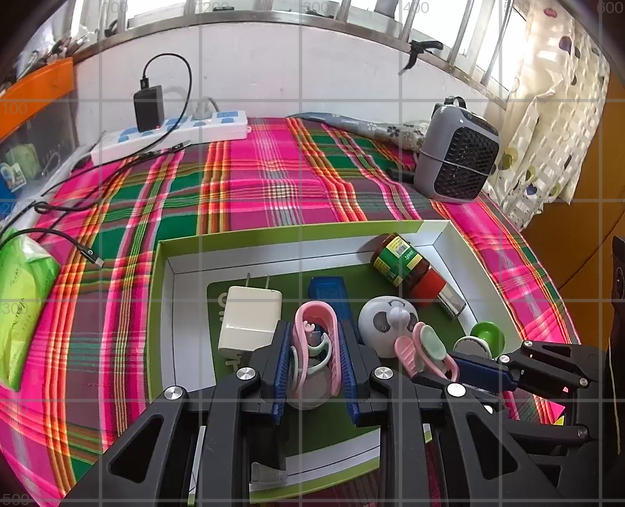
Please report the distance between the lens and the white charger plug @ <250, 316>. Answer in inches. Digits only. 5.0
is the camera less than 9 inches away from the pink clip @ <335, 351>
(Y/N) Y.
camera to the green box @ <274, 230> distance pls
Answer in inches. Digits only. 6.0
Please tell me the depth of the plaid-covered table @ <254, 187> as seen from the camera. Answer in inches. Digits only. 8.9
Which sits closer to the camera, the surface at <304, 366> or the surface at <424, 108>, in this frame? surface at <304, 366>
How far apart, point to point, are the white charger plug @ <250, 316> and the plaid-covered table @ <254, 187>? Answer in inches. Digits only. 5.7
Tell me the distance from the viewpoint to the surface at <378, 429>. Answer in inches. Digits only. 4.5
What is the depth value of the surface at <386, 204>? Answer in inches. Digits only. 10.1
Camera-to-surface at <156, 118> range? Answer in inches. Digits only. 9.7
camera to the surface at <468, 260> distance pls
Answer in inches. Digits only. 7.2
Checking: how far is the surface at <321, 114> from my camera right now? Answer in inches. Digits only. 15.2
